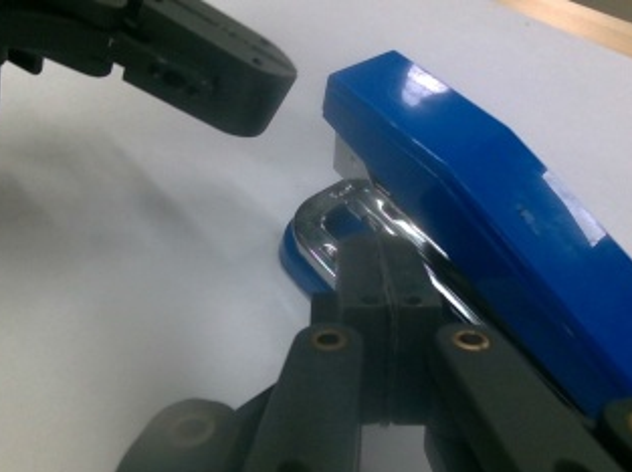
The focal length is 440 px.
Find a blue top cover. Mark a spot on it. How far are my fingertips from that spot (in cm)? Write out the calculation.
Where the fingertips would meet: at (367, 266), depth ≈ 11.2 cm
Blue top cover: at (616, 345), depth ≈ 8.0 cm
Forward = object depth − fingertip depth = 8.0 − 11.2 = -3.2 cm
Right of the fingertips ≈ 4.3 cm
Down from the fingertips ≈ 1.3 cm
Straight-line distance = √(forward² + right² + down²) = √((-3.2)² + 4.3² + 1.3²) = 5.5 cm
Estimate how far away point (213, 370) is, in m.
0.120
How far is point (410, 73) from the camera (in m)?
0.107
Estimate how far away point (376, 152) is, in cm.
10.1
